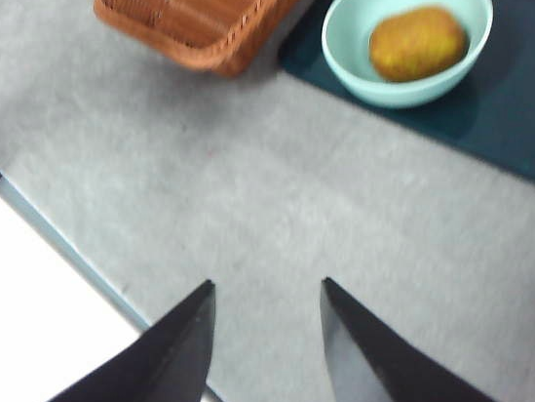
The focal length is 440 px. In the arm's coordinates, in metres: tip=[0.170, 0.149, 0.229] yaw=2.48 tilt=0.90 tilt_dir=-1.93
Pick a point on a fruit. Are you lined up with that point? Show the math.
Fruit: pixel (416, 43)
Where the gripper would land if it went straight down: (371, 366)
Offset right in the image ≈ 0.062 m
Offset up in the image ≈ 0.220 m
Image right, in the arm's axes = (cos(yaw), sin(yaw)) = (cos(2.48), sin(2.48)) = (-0.789, 0.614)
Image up, in the arm's axes = (-sin(yaw), cos(yaw)) = (-0.614, -0.789)
Move = offset right × image right + offset up × image up = 0.062 × (-0.789, 0.614) + 0.220 × (-0.614, -0.789) = (-0.184, -0.136) m
New position = tip + move = (0.170, 0.149) + (-0.184, -0.136) = (-0.014, 0.013) m
Distance to move = √((-0.184)² + (-0.136)²) = 0.229 m
Lined up (within 0.02 m)? 0.229 ≥ 0.02, so no
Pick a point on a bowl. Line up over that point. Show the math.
Bowl: pixel (356, 14)
Where the gripper would land if it went straight down: (371, 366)
Offset right in the image ≈ 0.020 m, ignoring height (the point only appears left of the landing spot because of the viewpoint)
Offset up in the image ≈ 0.272 m
Image right, in the arm's axes = (cos(yaw), sin(yaw)) = (cos(2.48), sin(2.48)) = (-0.789, 0.614)
Image up, in the arm's axes = (-sin(yaw), cos(yaw)) = (-0.614, -0.789)
Move = offset right × image right + offset up × image up = 0.020 × (-0.789, 0.614) + 0.272 × (-0.614, -0.789) = (-0.183, -0.202) m
New position = tip + move = (0.170, 0.149) + (-0.183, -0.202) = (-0.013, -0.053) m
Distance to move = √((-0.183)² + (-0.202)²) = 0.273 m
Already lined up (within 0.02 m)? 0.273 ≥ 0.02, so no
